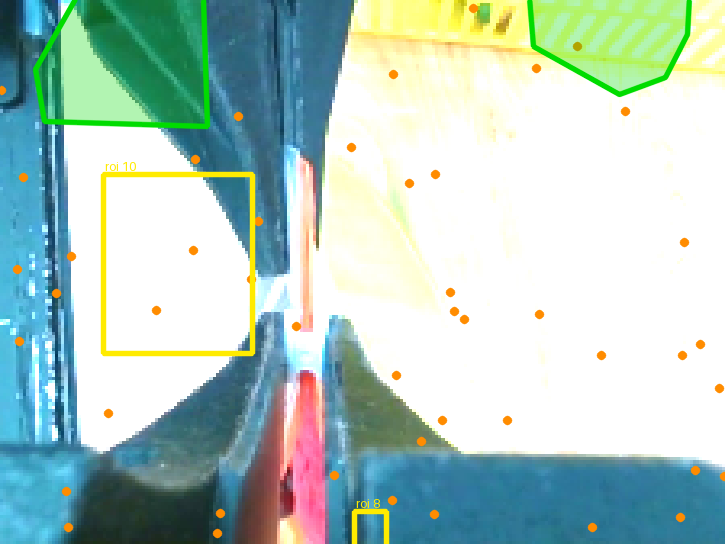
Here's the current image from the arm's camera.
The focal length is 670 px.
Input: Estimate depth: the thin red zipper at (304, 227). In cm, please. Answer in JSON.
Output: {"answer_cm": 14.9}
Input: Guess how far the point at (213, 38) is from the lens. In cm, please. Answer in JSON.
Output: {"answer_cm": 12.0}
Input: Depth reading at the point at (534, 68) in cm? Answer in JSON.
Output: {"answer_cm": 44.2}
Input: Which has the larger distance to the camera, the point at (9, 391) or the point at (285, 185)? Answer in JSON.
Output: {"answer": "point at (9, 391)"}
